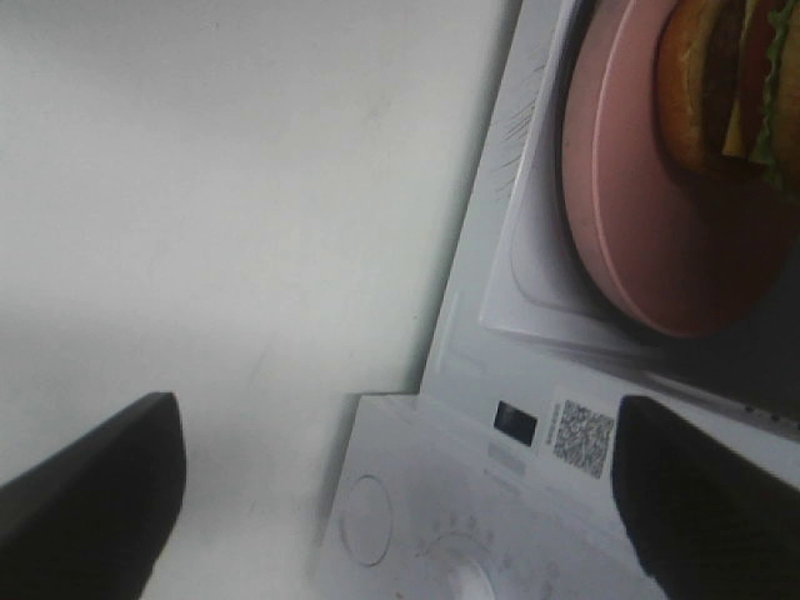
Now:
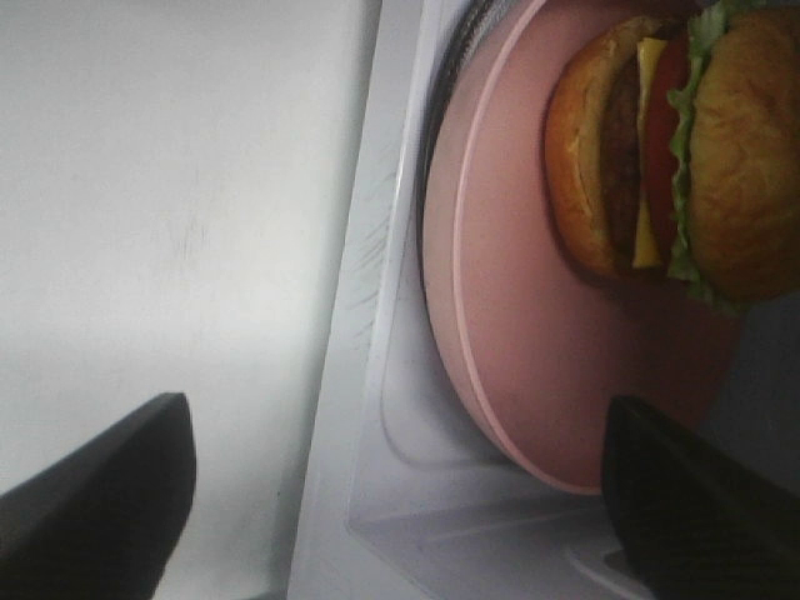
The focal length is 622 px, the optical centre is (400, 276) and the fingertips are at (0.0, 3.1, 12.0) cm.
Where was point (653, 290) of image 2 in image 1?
[730, 188]
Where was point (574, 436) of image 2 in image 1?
[665, 292]
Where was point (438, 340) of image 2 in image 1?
[567, 198]
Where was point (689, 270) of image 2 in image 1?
[767, 157]
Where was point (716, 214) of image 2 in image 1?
[796, 109]
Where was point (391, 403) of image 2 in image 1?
[518, 248]
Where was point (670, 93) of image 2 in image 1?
[770, 13]
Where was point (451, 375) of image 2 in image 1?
[574, 228]
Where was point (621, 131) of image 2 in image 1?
[725, 47]
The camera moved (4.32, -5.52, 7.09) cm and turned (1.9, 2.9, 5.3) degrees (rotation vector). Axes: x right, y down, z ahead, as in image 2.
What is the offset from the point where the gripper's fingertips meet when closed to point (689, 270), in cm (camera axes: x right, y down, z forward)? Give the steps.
Match in image 1: (767, 157)
Lens distortion: small
Corrected for the turn = (767, 157) rotated by (-1.9, -2.9, -5.3) degrees = (713, 150)
Parallax in y = 150 - 270 = -120 px
Pixels from centre = 150 - 276 = -126 px
Depth = (focal length * move down - pixels from centre * move ahead) / parallax = (622 * (-5.52) - (-126) * 7.09) / (-120) = (-3433.44 - (-893.34)) / (-120) = -2540.1 / (-120) = 21.2 cm
Right of the camera ≈ 9.7 cm
Down from the camera ≈ -0.2 cm
From the fingertips = (right, down, depth) - fingertips = (9.7, -0.2, 21.2) - (0.0, 3.1, 12.0) = (9.7, -3.3, 9.2) cm
Between the fingers? no
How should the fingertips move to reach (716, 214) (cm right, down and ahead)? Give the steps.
Match in image 1: (796, 109)
Lens distortion: small
Corrected for the turn = (796, 109) rotated by (-1.9, -2.9, -5.3) degrees = (735, 102)
Parallax in y = 102 - 214 = -112 px
Pixels from centre = 102 - 276 = -174 px
Depth = (focal length * move down - pixels from centre * move ahead) / parallax = (622 * (-5.52) - (-174) * 7.09) / (-112) = (-3433.44 - (-1233.66)) / (-112) = -2199.78 / (-112) = 19.6 cm
Right of the camera ≈ 9.8 cm
Down from the camera ≈ -1.9 cm
From the fingertips = (right, down, depth) - fingertips = (9.8, -1.9, 19.6) - (0.0, 3.1, 12.0) = (9.8, -5.0, 7.6) cm
Between the fingers? no
